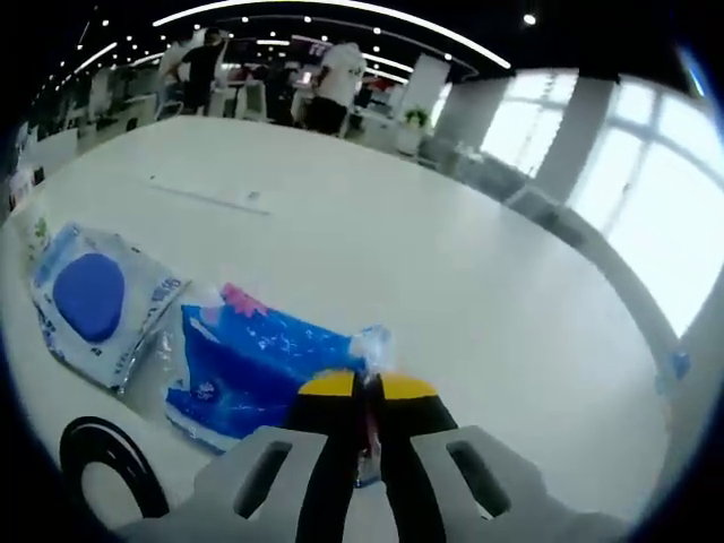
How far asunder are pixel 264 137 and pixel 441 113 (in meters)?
5.41

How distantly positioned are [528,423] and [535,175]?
297.2 centimetres

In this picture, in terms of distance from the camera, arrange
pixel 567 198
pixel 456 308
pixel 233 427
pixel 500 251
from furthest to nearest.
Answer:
pixel 567 198 > pixel 500 251 > pixel 456 308 > pixel 233 427

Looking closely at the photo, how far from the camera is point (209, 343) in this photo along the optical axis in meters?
0.10

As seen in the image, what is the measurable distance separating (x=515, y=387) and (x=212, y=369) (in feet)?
0.79

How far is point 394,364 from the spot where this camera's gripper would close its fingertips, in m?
0.04

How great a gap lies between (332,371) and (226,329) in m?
0.06

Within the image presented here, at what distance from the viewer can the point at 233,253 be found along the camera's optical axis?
0.20m

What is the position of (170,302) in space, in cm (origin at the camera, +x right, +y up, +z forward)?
(-12.8, -2.3, 11.6)

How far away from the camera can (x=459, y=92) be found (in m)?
4.29

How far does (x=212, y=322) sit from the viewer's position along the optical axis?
0.11 meters

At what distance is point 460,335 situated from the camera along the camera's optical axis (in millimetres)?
209

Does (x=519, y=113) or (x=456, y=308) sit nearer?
(x=456, y=308)

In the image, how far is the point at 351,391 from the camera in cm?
8.3

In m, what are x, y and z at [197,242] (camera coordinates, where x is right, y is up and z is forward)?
(-0.164, 0.023, 0.189)

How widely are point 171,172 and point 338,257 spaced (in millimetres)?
325

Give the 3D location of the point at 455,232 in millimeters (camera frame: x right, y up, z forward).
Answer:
(153, 60, 396)

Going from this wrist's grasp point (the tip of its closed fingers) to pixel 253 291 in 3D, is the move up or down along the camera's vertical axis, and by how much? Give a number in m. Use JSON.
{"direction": "up", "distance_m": 0.036}

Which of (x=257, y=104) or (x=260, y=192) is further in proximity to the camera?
(x=257, y=104)

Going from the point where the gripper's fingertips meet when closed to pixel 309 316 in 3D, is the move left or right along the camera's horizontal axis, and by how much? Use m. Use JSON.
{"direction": "left", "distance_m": 0.055}

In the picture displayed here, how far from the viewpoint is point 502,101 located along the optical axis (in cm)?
285.4

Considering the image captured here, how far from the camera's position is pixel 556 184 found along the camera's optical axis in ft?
6.01

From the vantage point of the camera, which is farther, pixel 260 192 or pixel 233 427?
pixel 260 192

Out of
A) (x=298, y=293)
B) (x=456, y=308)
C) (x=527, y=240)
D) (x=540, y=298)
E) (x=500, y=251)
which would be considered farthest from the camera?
(x=527, y=240)

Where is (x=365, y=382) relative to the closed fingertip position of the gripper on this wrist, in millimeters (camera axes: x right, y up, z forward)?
(-12, 3, -29)

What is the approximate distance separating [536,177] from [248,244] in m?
3.01

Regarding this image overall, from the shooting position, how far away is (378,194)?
41.4 centimetres
